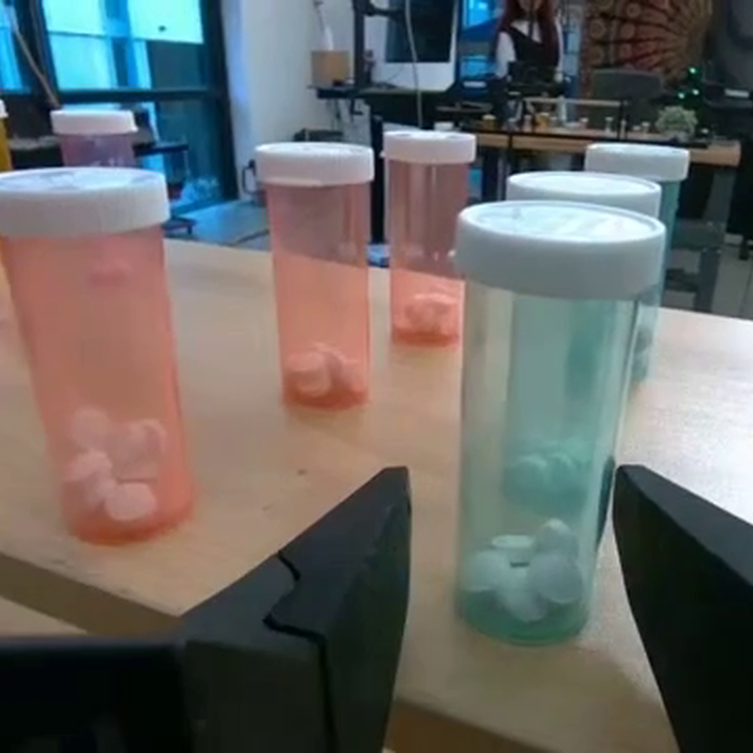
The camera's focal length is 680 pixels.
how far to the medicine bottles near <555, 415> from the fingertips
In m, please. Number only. 0.025
